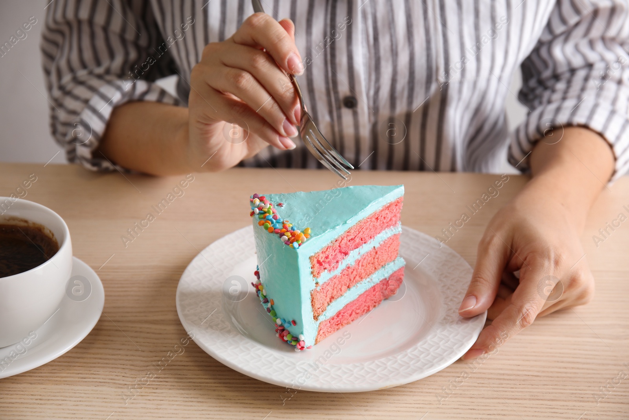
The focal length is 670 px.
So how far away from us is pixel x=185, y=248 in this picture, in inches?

I'd say 19.8 inches.

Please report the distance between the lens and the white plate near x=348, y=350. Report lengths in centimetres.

It's 42.6 centimetres away.

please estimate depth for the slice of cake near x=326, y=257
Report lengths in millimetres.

Around 439 millimetres.

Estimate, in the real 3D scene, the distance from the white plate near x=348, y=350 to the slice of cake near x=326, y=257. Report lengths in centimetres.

About 6.1 centimetres.

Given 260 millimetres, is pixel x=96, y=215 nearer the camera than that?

no

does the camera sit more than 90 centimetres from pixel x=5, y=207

no

